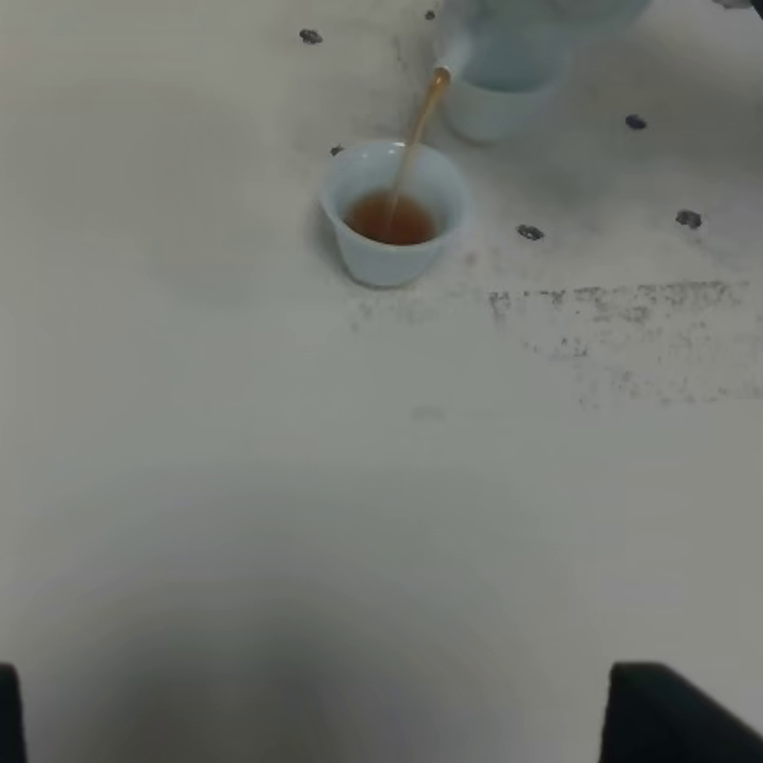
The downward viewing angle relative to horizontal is 54 degrees.
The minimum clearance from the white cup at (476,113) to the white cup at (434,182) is 0.050 m.
